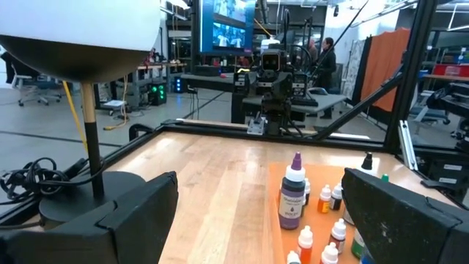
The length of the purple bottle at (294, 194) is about 5in.
